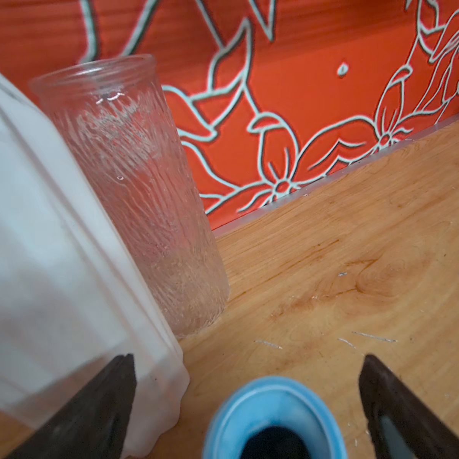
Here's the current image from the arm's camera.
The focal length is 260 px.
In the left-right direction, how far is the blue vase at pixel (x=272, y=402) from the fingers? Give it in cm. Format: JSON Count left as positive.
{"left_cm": -0.8}

